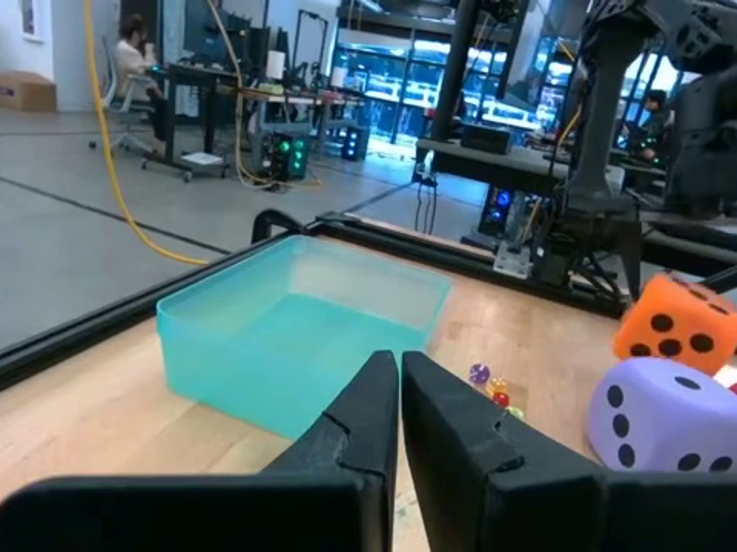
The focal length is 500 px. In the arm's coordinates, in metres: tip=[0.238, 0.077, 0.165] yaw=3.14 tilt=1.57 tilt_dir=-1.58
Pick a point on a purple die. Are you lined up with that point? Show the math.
Purple die: pixel (670, 422)
Where the gripper would land, going straight down: below the picture
Offset right in the picture: about 0.227 m
Offset up in the picture: about 0.183 m
Picture right, in the arm's axes = (cos(yaw), sin(yaw)) = (cos(3.14), sin(3.14)) = (-1.000, 0.002)
Picture up, in the arm's axes = (-sin(yaw), cos(yaw)) = (-0.002, -1.000)
Move = offset right * picture right + offset up * picture up = 0.227 * (-1.000, 0.002) + 0.183 * (-0.002, -1.000) = (-0.227, -0.183) m
Goal = tip + move = (0.238, 0.077) + (-0.227, -0.183) = (0.011, -0.106) m
Distance to move = sqrt((-0.227)^2 + (-0.183)^2) = 0.292 m
Lined up (within 0.02 m)? 0.292 >= 0.02, so no
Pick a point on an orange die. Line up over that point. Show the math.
Orange die: pixel (682, 322)
Where the gripper would land, going straight down: below the picture
Offset right in the picture: about 0.283 m
Offset up in the picture: about 0.278 m
Picture right, in the arm's axes = (cos(yaw), sin(yaw)) = (cos(3.14), sin(3.14)) = (-1.000, 0.002)
Picture up, in the arm's axes = (-sin(yaw), cos(yaw)) = (-0.002, -1.000)
Move = offset right * picture right + offset up * picture up = 0.283 * (-1.000, 0.002) + 0.278 * (-0.002, -1.000) = (-0.284, -0.277) m
Goal = tip + move = (0.238, 0.077) + (-0.284, -0.277) = (-0.046, -0.200) m
Distance to move = sqrt((-0.284)^2 + (-0.277)^2) = 0.397 m
Lined up before the move (within 0.02 m)? 0.397 >= 0.02, so no
